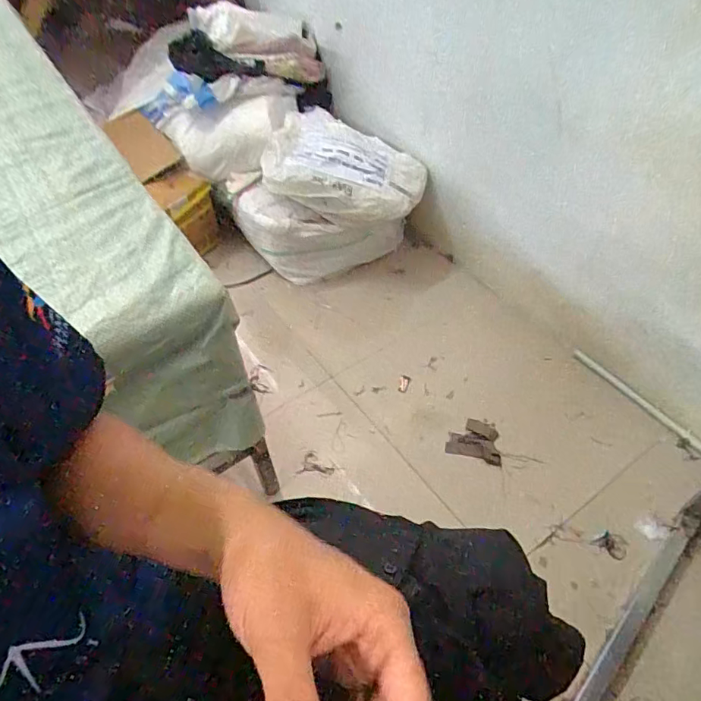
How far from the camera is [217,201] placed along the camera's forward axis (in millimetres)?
1346

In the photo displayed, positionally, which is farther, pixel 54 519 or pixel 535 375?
pixel 535 375

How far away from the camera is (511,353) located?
1.317 m

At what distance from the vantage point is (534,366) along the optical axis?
129.0 centimetres

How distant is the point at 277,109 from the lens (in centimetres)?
119.6

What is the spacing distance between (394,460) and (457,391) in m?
0.244

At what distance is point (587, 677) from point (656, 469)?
45.6 cm

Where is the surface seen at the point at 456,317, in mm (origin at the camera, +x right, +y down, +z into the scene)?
(283, -88, 1366)

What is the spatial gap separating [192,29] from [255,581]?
133.8cm

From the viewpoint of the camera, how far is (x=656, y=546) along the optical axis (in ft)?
3.242

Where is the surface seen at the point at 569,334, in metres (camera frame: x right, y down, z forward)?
(0.553, -0.041, 1.292)

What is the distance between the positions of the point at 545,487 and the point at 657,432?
0.311m

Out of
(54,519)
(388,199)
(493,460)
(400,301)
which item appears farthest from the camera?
(400,301)

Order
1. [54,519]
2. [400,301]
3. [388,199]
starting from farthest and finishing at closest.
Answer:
[400,301]
[388,199]
[54,519]

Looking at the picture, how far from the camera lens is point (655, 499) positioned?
103.4cm

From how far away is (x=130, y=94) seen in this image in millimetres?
1348

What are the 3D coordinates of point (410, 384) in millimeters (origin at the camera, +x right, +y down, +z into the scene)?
(148, 83, 1252)

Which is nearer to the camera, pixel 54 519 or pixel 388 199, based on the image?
pixel 54 519

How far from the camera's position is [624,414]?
1185 millimetres

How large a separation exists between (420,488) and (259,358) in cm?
49.7

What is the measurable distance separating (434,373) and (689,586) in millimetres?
652

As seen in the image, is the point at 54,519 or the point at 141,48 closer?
the point at 54,519

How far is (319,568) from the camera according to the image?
22.4 centimetres
